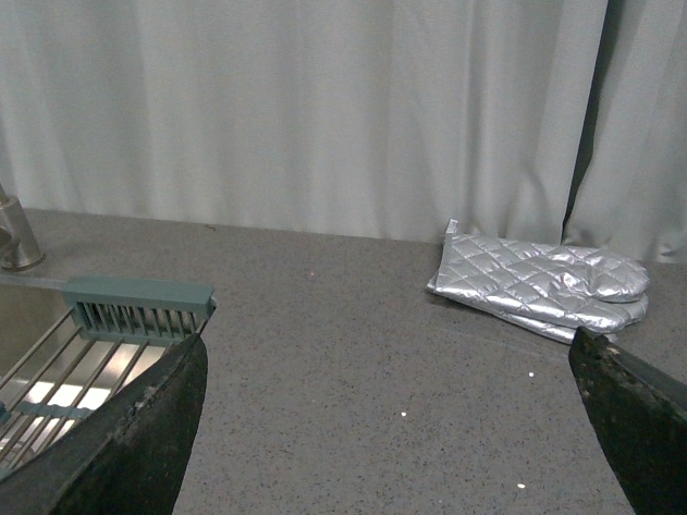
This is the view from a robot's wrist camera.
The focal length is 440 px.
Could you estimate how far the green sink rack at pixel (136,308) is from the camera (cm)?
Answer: 49.4
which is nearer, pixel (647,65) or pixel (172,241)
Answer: pixel (647,65)
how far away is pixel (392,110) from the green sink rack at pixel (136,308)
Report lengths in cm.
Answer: 40.4
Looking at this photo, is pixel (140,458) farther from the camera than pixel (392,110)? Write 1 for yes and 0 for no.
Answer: 0
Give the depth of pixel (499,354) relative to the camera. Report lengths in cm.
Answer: 47.9
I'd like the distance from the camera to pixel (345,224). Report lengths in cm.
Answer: 67.9
